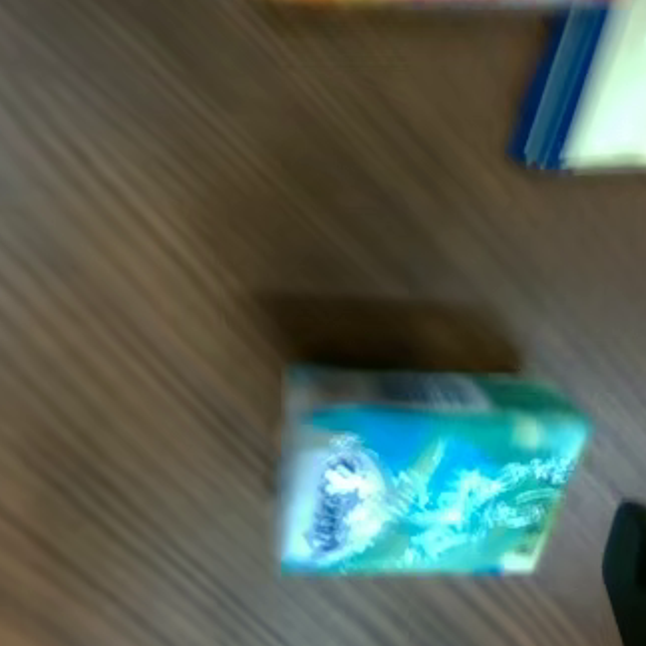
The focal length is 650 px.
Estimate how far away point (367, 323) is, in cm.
17.3
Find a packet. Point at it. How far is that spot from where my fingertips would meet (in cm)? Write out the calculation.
Where the fingertips would meet: at (276, 535), depth ≈ 9.5 cm
Packet: at (433, 455), depth ≈ 15.2 cm
Ahead = object depth - fingertip depth = 15.2 - 9.5 = 5.7 cm
Right of the fingertips ≈ 3.7 cm
Down from the fingertips ≈ 0.1 cm
Distance = sqrt(ahead^2 + right^2 + down^2) = sqrt(5.7^2 + 3.7^2 + 0.1^2) = 6.8 cm
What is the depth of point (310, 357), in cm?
17.5
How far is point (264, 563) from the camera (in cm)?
20.1
